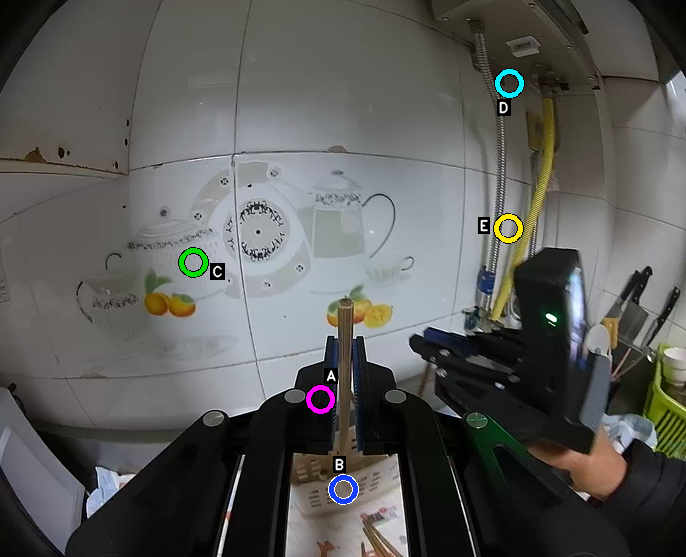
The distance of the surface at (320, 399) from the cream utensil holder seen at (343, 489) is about 277 millimetres.
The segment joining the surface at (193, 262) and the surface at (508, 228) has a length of 524 millimetres.
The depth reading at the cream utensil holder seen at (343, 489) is 249 millimetres.
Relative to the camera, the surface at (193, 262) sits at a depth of 252 millimetres.
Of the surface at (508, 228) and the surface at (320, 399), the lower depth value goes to the surface at (320, 399).
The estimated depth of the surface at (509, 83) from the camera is 351 millimetres.
